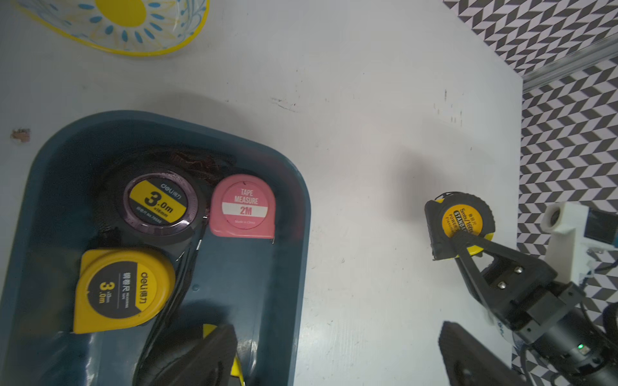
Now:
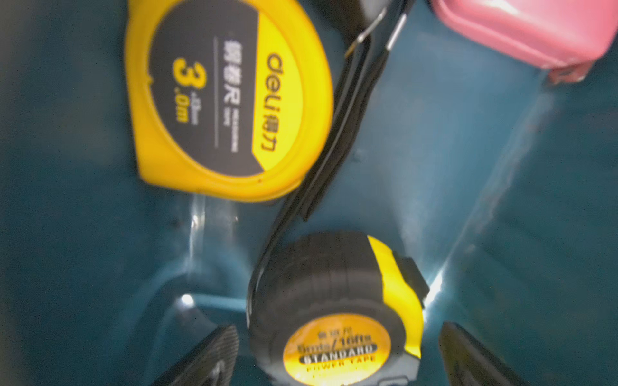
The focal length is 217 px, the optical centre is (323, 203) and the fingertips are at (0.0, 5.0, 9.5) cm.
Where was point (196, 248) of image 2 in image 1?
[94, 368]
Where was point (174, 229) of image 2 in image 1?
[81, 358]
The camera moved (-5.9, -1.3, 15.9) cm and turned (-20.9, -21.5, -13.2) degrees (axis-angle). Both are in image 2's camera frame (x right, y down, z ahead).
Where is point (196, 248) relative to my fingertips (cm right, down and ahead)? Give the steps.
Same point in image 1: (94, 368)
Lens distortion: small, but non-square pixels can throw off triangulation
Depth ~ 10.5 cm
Right of the camera ~ -6.2 cm
Down from the camera ~ 2.0 cm
From the fingertips = (right, down, depth) - fingertips = (-6.2, 2.0, 10.5) - (0.0, 5.0, 9.5) = (-6.2, -3.0, 1.0) cm
Would closing now pinch that exact spot? no
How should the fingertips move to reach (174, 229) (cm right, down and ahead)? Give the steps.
Same point in image 1: (81, 358)
Lens distortion: small
Without the rotation = (81, 358) rotated by (20.9, 21.5, 13.2) degrees = (218, 207)
Shift in x = 218 - 174 = 44 px
Pixels from centre = 218 - 323 = -105 px
Depth = (focal length * move right - pixels from centre * move ahead) / shift = (217 * (-5.9) - (-105) * 15.9) / 44 = (-1280.3 - (-1669.5)) / 44 = 389.2 / 44 = 8.8 cm
Right of the camera = (x - centre x) * depth / focal length = (174 - 323) * 8.8 / 217 = -6.0 cm
Down from the camera = (y - centre y) * depth / focal length = (229 - 203) * 8.8 / 217 = 1.1 cm
From the fingertips = (right, down, depth) - fingertips = (-6.0, 1.1, 8.8) - (0.0, 5.0, 9.5) = (-6.0, -3.9, -0.7) cm
Would closing now pinch that exact spot? no
